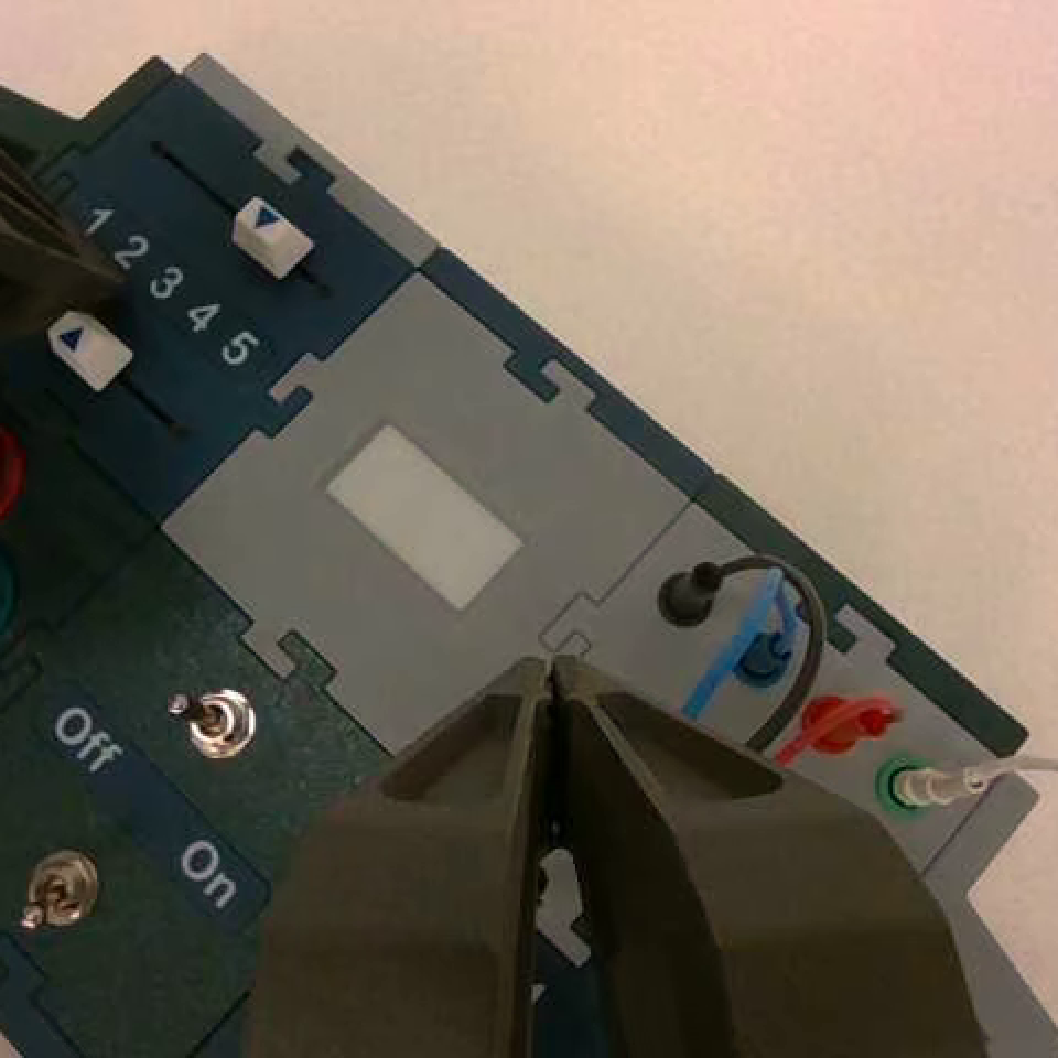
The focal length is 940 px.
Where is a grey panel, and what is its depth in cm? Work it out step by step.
Position in the image: (424, 512)
Endpoints: (258, 654), (567, 375)
Apparent size = √((567 − 258)² + (654 − 375)²) = 416 px
True size ≈ 10.9 cm
Distance = focal length × true size / apparent size = 940 × 10.9 / 416 = 24.6 cm
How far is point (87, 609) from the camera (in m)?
0.242
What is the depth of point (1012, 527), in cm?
32.5
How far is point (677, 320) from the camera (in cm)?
34.9
